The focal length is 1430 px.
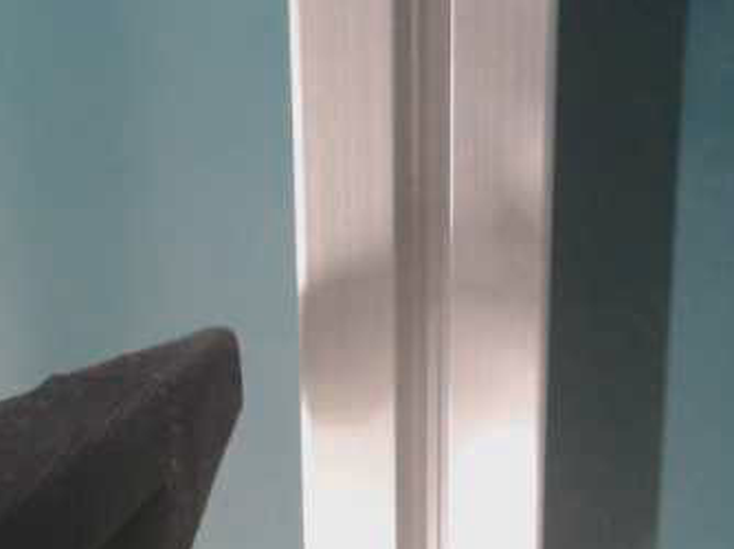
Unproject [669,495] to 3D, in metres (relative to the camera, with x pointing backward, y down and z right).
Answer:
(-0.230, 0.036, 0.049)

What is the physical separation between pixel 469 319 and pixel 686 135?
0.067 m

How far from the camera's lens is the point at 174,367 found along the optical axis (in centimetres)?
13.5

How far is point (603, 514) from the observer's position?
0.761 feet

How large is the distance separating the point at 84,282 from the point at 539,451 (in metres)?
0.090

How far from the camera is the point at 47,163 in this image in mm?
223

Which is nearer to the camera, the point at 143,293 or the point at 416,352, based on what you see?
the point at 416,352

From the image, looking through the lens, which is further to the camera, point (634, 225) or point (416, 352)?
point (634, 225)

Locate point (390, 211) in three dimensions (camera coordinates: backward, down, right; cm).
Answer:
(-16.0, -0.7, 0.3)

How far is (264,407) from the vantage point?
0.756ft

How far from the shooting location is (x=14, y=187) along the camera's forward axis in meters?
0.225

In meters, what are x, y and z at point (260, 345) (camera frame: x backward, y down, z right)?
(-0.228, 0.011, -0.017)

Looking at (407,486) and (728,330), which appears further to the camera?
(728,330)

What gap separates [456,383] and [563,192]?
0.061 metres

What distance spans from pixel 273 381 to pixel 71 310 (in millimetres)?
34

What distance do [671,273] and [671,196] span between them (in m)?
0.012

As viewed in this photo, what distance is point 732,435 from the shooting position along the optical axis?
22.6cm

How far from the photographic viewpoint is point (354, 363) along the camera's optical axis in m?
0.165

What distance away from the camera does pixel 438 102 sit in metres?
0.160

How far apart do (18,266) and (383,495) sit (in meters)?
0.086

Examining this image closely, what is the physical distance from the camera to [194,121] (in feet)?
0.718
